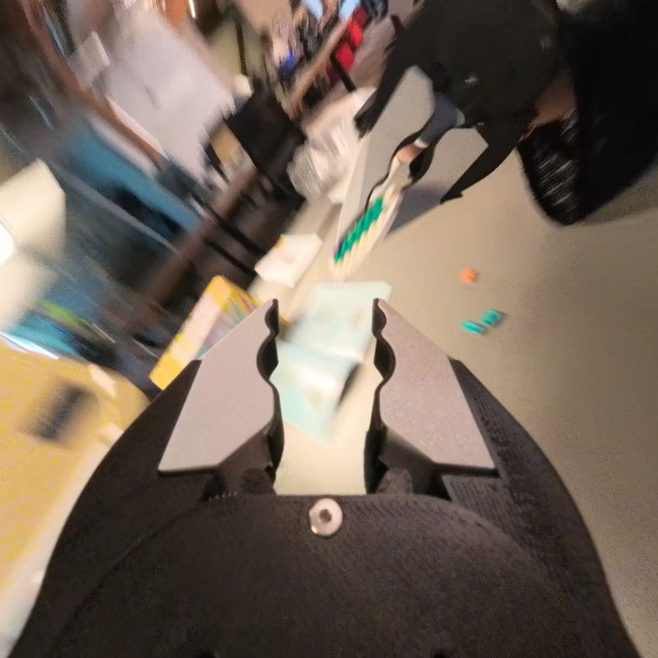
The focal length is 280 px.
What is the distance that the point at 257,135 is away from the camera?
195.3 centimetres

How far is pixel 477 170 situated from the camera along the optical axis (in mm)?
173

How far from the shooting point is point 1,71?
10.797 feet

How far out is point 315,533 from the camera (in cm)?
4.8

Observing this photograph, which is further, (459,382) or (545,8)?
(545,8)

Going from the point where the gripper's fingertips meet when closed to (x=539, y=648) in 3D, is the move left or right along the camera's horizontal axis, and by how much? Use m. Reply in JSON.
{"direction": "right", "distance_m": 0.028}

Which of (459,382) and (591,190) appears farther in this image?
(591,190)

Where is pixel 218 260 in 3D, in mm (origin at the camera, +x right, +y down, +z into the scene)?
(-1403, -871, 3516)

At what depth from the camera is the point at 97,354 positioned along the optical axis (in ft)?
10.851

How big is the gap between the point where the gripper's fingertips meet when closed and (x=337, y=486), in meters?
0.243

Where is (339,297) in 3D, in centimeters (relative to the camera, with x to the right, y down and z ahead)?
(1.8, -5.3, 46.8)

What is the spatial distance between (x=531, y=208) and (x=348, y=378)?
299 mm

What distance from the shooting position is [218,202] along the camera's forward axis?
234.0 cm

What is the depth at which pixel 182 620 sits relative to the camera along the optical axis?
0.129ft

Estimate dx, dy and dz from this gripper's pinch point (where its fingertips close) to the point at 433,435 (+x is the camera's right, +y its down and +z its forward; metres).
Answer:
(0.026, 0.042, -0.083)

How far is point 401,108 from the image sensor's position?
0.162m

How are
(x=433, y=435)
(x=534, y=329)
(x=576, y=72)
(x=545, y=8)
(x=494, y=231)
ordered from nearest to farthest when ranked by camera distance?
1. (x=433, y=435)
2. (x=545, y=8)
3. (x=576, y=72)
4. (x=534, y=329)
5. (x=494, y=231)

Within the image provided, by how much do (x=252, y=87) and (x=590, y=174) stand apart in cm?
230.5

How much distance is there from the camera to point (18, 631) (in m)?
0.334

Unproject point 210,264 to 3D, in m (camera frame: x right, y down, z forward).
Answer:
(-1.485, -0.810, 3.461)

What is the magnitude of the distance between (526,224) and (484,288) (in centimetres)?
9.0

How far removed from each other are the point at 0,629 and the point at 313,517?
481 mm

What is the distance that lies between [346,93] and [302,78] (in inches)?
25.15

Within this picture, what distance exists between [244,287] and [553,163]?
258.6 centimetres

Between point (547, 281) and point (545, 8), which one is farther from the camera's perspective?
point (547, 281)

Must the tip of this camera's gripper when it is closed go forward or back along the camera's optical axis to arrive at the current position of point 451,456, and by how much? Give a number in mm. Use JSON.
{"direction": "back", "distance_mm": 88}

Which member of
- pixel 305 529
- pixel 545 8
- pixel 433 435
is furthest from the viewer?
pixel 545 8
